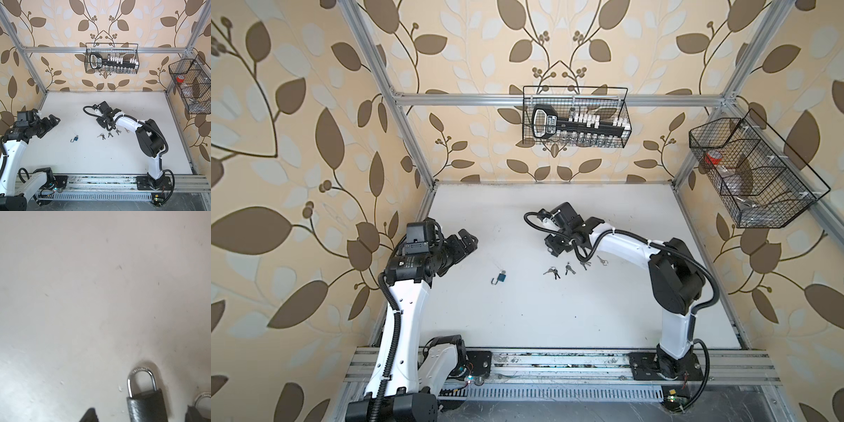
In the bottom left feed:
the spot at pixel (178, 253) depth estimate - 0.180 m
range to the spot at pixel (3, 399) - 0.188 m
measured depth of the spot at pixel (177, 377) - 0.169 m
